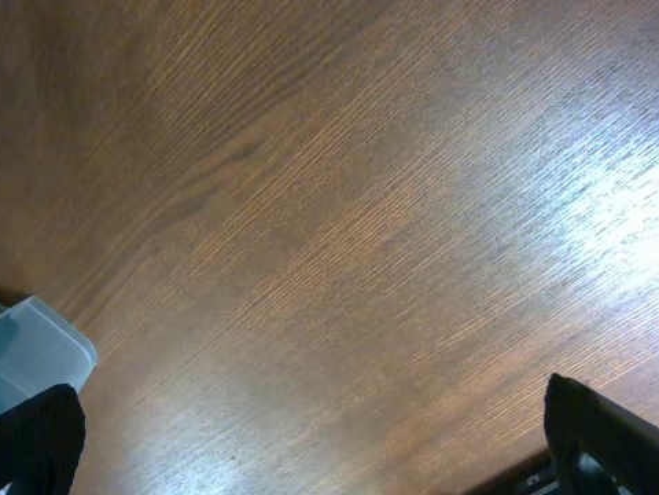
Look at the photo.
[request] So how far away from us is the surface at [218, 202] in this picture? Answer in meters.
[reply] 0.279 m
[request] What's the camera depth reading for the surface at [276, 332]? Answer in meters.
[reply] 0.315 m
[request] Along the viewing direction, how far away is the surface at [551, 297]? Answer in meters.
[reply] 0.302 m
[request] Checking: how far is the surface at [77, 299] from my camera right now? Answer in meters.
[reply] 0.308 m
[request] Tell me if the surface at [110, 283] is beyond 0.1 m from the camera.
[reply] yes
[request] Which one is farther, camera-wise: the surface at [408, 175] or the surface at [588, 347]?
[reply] the surface at [588, 347]
